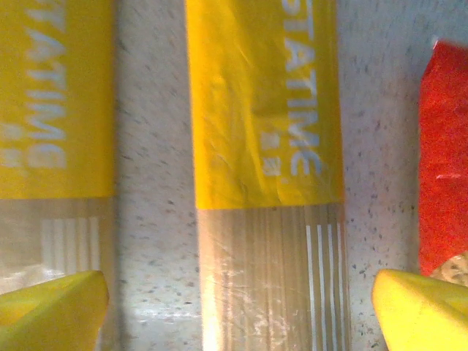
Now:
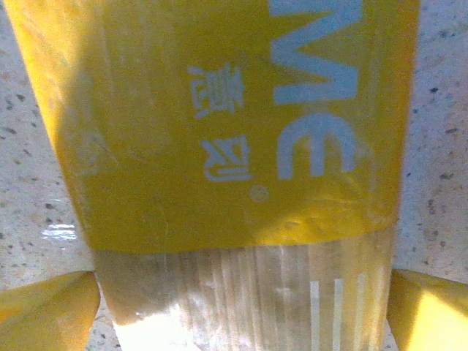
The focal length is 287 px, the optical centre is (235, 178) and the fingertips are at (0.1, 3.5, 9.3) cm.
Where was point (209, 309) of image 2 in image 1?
[258, 241]
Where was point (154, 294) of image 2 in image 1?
[232, 232]
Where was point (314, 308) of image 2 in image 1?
[308, 241]
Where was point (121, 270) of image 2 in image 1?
[218, 219]
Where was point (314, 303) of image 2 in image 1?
[308, 238]
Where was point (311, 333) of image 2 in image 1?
[308, 256]
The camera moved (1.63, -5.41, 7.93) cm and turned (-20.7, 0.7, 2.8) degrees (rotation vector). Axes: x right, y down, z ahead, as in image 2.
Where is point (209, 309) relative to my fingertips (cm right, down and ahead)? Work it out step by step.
Same point in image 1: (258, 241)
Lens distortion: small
Corrected for the turn = (258, 241) rotated by (20.7, -0.7, -2.8) degrees = (255, 135)
Parallax in y = 135 - 309 = -174 px
Pixels from centre = 135 - 178 = -43 px
Depth = (focal length * move down - pixels from centre * move ahead) / parallax = (287 * (-5.41) - (-43) * 7.93) / (-174) = (-1552.67 - (-340.99)) / (-174) = -1211.68 / (-174) = 7.0 cm
Right of the camera = (x - centre x) * depth / focal length = (209 - 235) * 7.0 / 287 = -0.6 cm
Down from the camera = (y - centre y) * depth / focal length = (309 - 178) * 7.0 / 287 = 3.2 cm
From the fingertips = (right, down, depth) - fingertips = (-0.6, 3.2, 7.0) - (0.1, 3.5, 9.3) = (-0.7, -0.3, -2.3) cm
Between the fingers? maybe
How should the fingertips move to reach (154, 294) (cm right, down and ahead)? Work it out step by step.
Same point in image 1: (232, 232)
Lens distortion: small
Corrected for the turn = (232, 232) rotated by (20.7, -0.7, -2.8) degrees = (229, 127)
Parallax in y = 127 - 294 = -167 px
Pixels from centre = 127 - 178 = -51 px
Depth = (focal length * move down - pixels from centre * move ahead) / parallax = (287 * (-5.41) - (-51) * 7.93) / (-167) = (-1552.67 - (-404.43)) / (-167) = -1148.24 / (-167) = 6.9 cm
Right of the camera = (x - centre x) * depth / focal length = (154 - 235) * 6.9 / 287 = -1.9 cm
Down from the camera = (y - centre y) * depth / focal length = (294 - 178) * 6.9 / 287 = 2.8 cm
From the fingertips = (right, down, depth) - fingertips = (-1.9, 2.8, 6.9) - (0.1, 3.5, 9.3) = (-2.0, -0.7, -2.4) cm
Between the fingers? maybe
